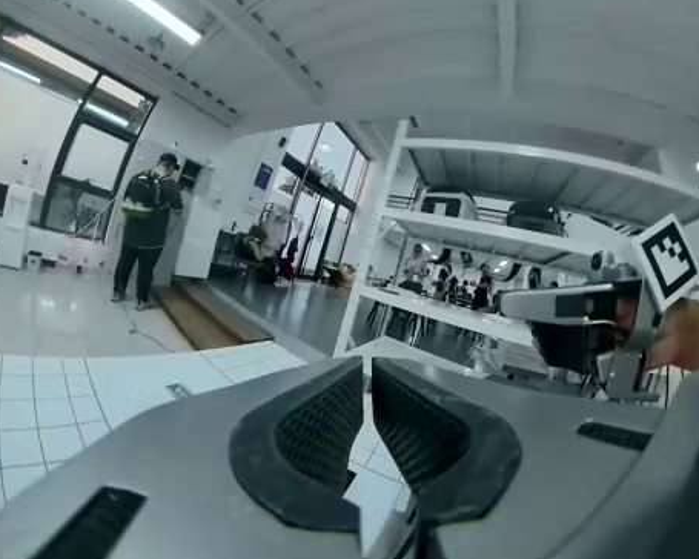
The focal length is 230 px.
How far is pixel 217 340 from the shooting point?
2.02m

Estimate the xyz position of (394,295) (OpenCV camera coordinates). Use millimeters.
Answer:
(215, 81, 1117)

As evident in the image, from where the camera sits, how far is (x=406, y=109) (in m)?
1.77

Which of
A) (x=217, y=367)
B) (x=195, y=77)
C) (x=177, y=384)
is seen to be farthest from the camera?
(x=195, y=77)

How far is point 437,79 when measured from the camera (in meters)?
1.53

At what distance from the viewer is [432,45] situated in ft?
3.89

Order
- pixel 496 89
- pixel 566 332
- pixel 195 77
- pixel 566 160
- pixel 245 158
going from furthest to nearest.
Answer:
pixel 245 158
pixel 195 77
pixel 496 89
pixel 566 160
pixel 566 332

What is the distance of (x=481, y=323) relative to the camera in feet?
3.00

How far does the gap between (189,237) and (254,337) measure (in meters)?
1.79

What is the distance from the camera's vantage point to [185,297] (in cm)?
267.6

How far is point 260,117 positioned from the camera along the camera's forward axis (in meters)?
2.82

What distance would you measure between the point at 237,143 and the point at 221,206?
1.11 m

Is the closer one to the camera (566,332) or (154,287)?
(566,332)

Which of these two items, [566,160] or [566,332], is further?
[566,160]

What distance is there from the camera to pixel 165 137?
2442mm

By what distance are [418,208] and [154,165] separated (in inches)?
127.48

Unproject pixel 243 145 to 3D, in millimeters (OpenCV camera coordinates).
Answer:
(-1871, -2263, 3423)

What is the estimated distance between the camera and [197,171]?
2674 mm

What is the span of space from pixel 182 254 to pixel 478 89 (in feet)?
12.67

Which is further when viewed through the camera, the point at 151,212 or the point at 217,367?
the point at 151,212

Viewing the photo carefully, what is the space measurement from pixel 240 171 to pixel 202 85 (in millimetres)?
1519

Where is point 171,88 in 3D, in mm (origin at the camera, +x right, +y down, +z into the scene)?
(-2555, -2536, 2137)

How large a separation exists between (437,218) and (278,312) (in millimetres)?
2505
